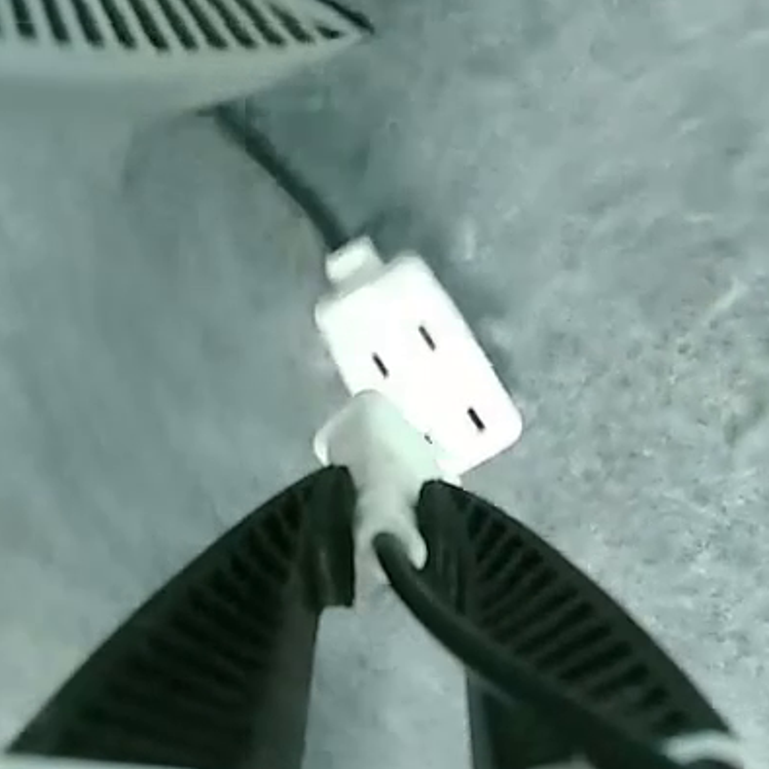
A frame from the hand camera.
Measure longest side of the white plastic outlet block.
6.0 cm
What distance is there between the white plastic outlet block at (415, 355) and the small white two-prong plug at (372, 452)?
6.7 cm
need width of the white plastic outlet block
3.1 cm
